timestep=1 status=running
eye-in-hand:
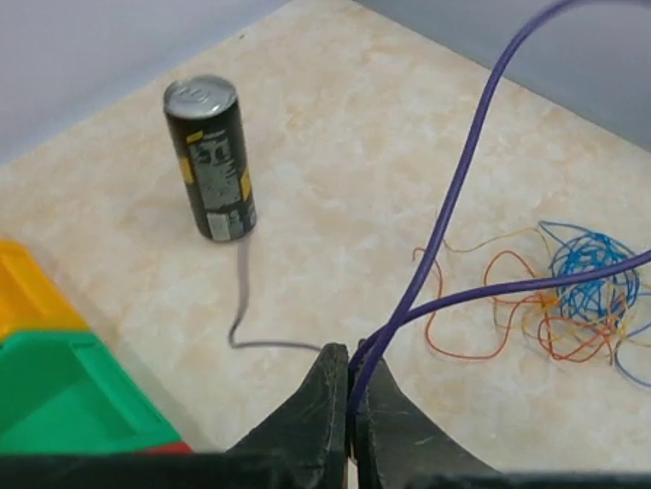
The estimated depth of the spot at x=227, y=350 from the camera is 472 millimetres.
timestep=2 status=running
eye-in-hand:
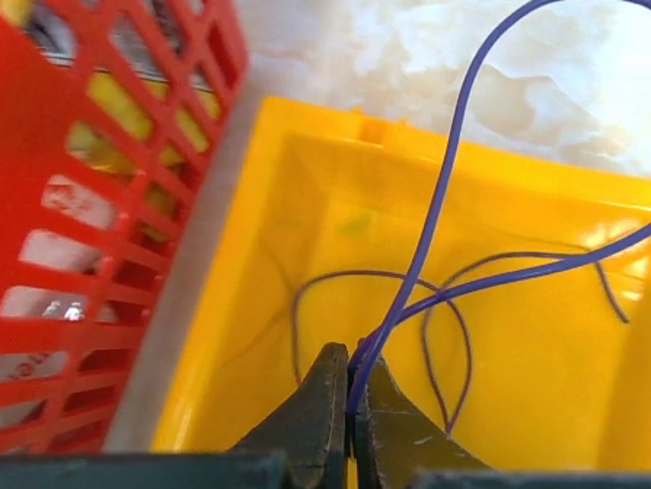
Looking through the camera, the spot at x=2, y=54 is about 114 millimetres away.
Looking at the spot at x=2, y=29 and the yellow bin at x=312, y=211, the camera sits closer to the spot at x=2, y=29.
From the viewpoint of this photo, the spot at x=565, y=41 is 239 millimetres away.
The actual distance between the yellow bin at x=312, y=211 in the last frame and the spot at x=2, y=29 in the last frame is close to 127 millimetres.
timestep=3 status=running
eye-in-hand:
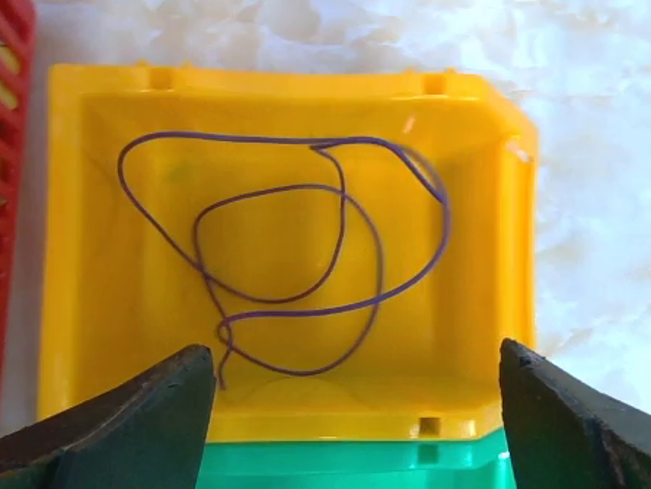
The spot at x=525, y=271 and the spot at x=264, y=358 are 119 millimetres apart.
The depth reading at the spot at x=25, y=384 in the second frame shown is 159 millimetres.
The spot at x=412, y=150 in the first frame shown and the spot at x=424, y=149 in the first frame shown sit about 13 millimetres from each other.
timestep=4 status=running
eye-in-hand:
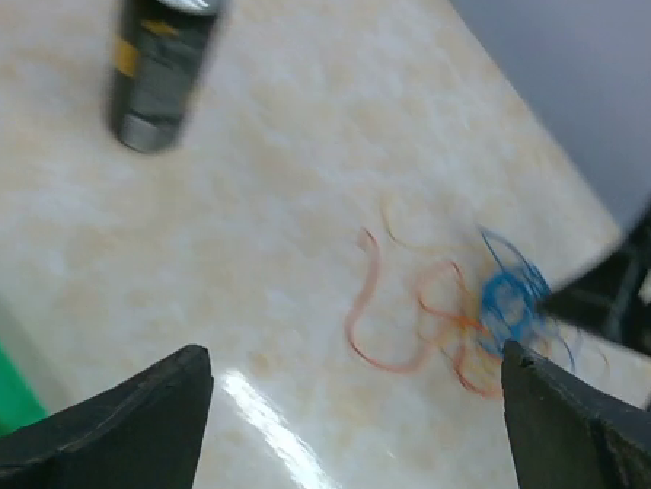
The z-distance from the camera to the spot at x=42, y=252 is 371 millimetres.
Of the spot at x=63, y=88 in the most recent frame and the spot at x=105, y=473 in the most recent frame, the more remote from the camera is the spot at x=63, y=88 in the most recent frame.
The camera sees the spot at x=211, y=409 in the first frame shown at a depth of 440 millimetres.
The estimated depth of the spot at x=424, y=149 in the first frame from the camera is 620 millimetres.
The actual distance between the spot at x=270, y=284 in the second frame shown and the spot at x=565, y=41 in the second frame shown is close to 161 millimetres.
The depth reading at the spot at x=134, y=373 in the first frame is 459 millimetres.
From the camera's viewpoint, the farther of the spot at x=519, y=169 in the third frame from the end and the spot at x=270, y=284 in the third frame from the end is the spot at x=270, y=284 in the third frame from the end.
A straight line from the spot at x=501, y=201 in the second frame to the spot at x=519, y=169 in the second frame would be 16 millimetres long.
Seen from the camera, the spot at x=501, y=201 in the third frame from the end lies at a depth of 173 millimetres.
